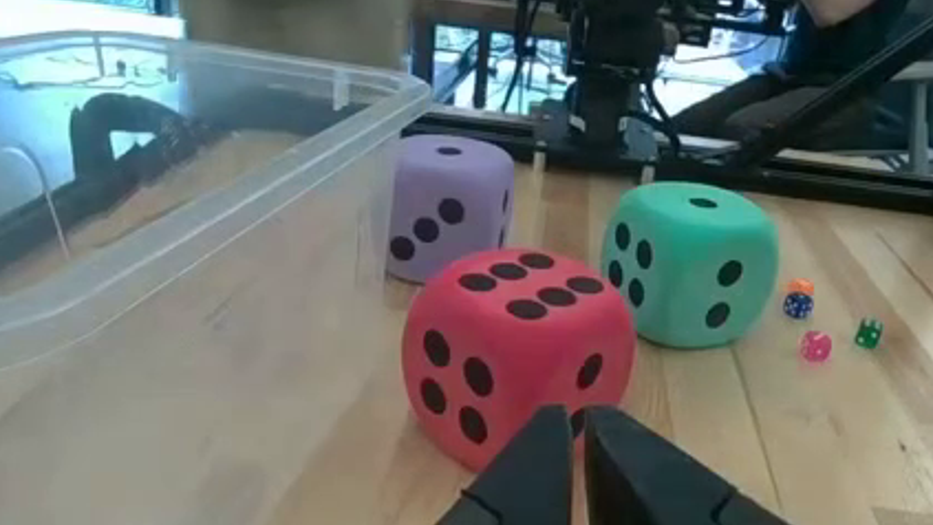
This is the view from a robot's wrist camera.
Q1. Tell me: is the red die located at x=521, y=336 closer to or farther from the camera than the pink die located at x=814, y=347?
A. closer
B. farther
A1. A

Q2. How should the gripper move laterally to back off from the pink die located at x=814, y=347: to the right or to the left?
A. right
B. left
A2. B

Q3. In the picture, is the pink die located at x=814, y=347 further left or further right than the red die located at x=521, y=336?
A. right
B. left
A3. A

